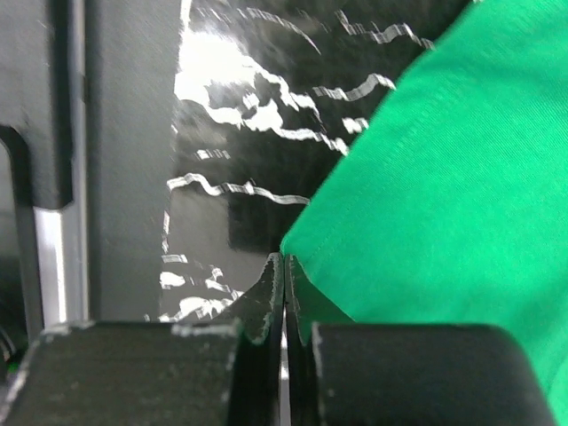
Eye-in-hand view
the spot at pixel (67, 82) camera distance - 13.1cm
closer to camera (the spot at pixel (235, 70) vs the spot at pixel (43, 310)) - the spot at pixel (235, 70)
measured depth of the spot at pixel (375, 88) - 12.7cm
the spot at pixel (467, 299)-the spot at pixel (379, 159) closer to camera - the spot at pixel (379, 159)
